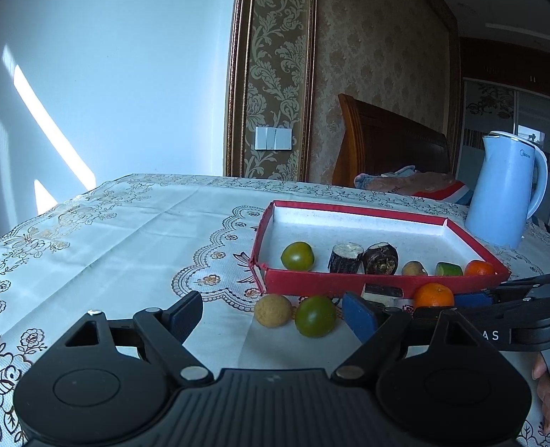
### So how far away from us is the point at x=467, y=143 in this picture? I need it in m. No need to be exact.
2.83

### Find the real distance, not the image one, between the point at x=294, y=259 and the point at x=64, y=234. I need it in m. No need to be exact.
0.35

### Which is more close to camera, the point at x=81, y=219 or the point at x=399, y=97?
point at x=81, y=219

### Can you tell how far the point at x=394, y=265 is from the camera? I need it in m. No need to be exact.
0.26

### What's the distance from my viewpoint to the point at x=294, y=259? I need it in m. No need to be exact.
0.27

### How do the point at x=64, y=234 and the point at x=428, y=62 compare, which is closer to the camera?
point at x=64, y=234

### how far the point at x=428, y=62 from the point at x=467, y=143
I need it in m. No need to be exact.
1.67

